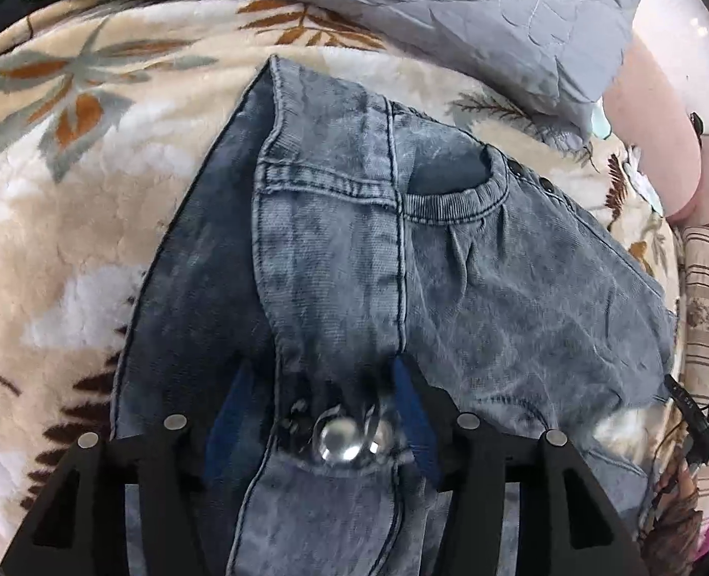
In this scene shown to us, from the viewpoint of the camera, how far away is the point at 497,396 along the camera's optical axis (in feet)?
0.451

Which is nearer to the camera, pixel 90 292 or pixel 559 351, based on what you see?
pixel 90 292

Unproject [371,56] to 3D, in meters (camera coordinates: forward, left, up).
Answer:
(0.166, -0.015, 0.151)

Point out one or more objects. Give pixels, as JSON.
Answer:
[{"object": "grey quilted pillow", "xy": [389, 5]}, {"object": "cream leaf-print blanket", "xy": [30, 229]}]

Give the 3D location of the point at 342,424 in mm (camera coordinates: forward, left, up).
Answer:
(104, 4, -49)

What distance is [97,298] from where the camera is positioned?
91 millimetres

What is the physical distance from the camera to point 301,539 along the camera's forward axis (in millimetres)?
94

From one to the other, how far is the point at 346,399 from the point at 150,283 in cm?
8.6

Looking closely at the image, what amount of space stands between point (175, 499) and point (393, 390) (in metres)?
0.086

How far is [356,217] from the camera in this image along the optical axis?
0.406 ft

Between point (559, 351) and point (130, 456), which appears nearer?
point (130, 456)

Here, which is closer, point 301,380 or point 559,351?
point 301,380

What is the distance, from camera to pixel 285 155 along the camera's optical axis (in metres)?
0.117

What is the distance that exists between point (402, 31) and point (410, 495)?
28.2cm

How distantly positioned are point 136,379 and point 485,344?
0.490 feet

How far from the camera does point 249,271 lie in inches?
4.51

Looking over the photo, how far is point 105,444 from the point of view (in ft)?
0.187

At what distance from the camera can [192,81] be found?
0.120 metres
